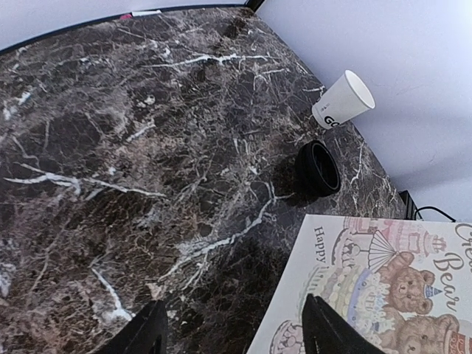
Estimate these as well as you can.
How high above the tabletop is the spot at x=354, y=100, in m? Its height is 0.098 meters.
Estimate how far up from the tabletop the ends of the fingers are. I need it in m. The drop is 0.154 meters.
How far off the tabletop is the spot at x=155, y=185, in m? Its height is 0.000 meters.
